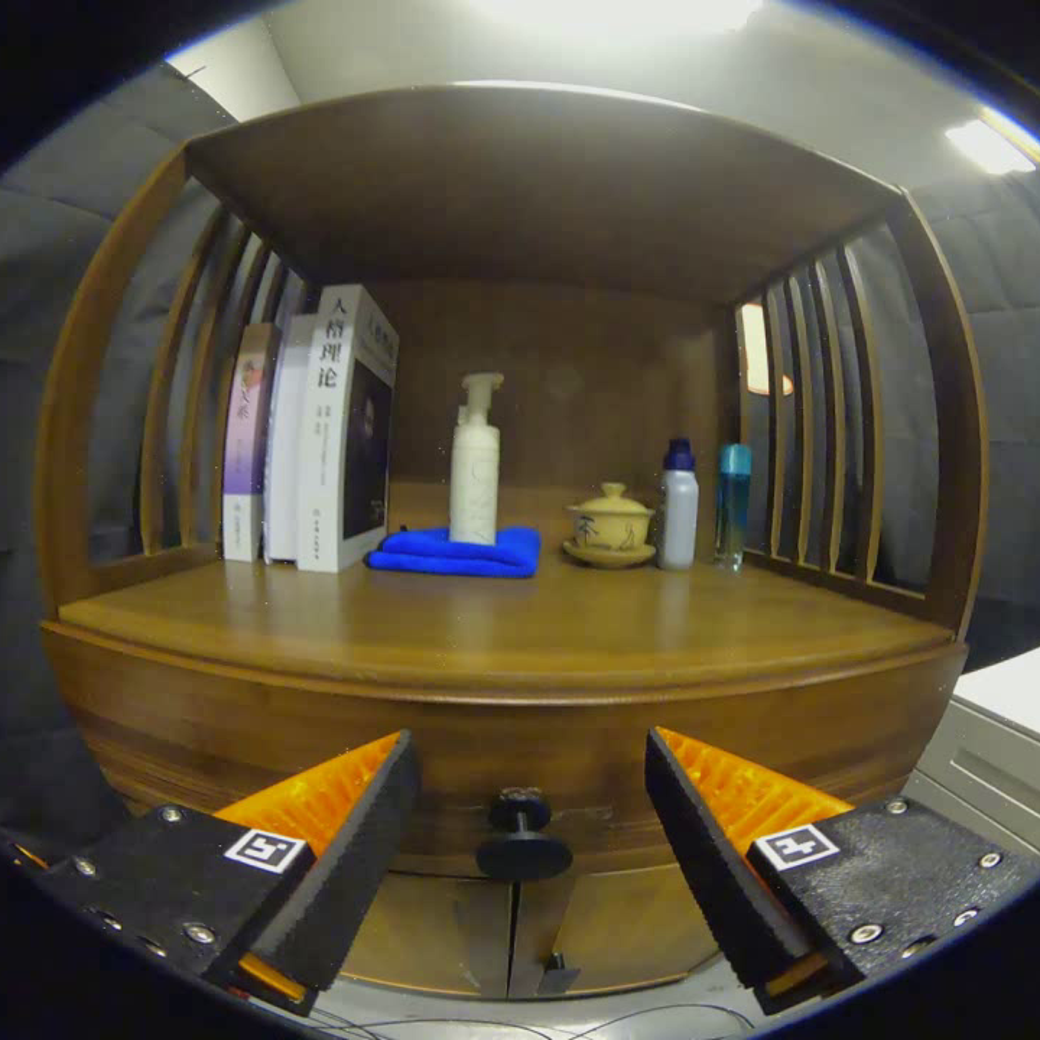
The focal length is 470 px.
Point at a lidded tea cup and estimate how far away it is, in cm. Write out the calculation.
Position in the image: (610, 527)
Opposite edges: (572, 525), (650, 525)
Apparent span = 650 − 572 = 78 px
True span ≈ 7.2 cm
Depth = focal length × true span ÷ apparent span = 470 × 7.2 ÷ 78 = 43.4 cm
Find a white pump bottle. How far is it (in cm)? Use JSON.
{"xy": [475, 462], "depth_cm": 40.7}
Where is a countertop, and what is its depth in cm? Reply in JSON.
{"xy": [516, 629], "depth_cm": 24.6}
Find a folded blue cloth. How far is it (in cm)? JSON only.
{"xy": [455, 551], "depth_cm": 37.7}
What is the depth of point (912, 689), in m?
0.196
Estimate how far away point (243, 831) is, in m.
0.065
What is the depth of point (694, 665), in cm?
19.6
